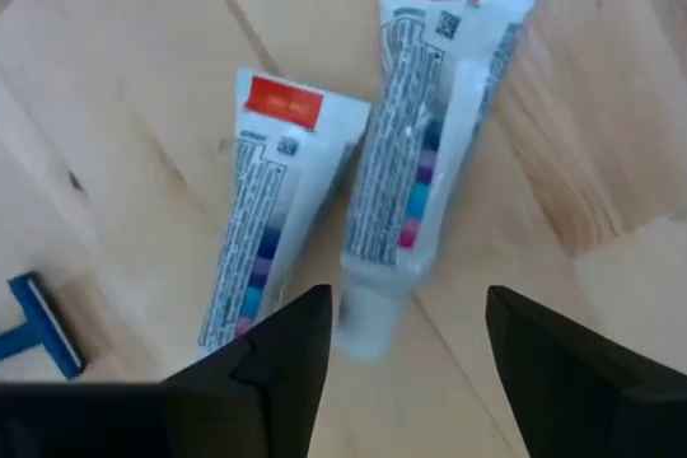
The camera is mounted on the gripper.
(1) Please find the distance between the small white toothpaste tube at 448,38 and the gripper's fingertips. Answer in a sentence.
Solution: The fingertips are 65 mm from the small white toothpaste tube at 448,38.
